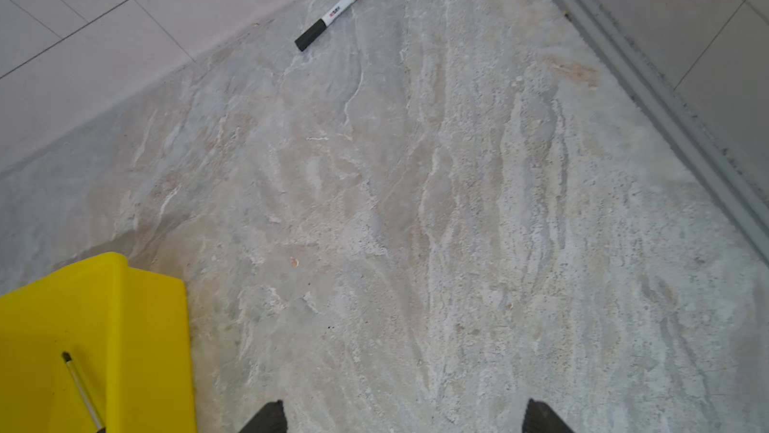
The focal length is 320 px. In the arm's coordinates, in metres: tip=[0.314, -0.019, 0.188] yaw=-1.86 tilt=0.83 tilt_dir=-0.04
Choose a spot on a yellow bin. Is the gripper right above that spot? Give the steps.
Yellow bin: at (69, 311)
Where the gripper would land: (462, 370)
Gap right in the image ≈ -0.380 m
Gap up in the image ≈ 0.051 m
Image right, in the arm's axes = (cos(yaw), sin(yaw)) = (cos(-1.86), sin(-1.86)) = (-0.285, -0.958)
Image up, in the arm's axes = (-sin(yaw), cos(yaw)) = (0.958, -0.285)
Move = gap right × image right + gap up × image up = -0.380 × (-0.285, -0.958) + 0.051 × (0.958, -0.285) = (0.157, 0.350) m
New position = tip + move = (0.314, -0.019) + (0.157, 0.350) = (0.471, 0.331) m
Length of the move = √(0.157² + 0.350²) = 0.384 m
Lined up (within 0.02 m)? 0.384 ≥ 0.02, so no
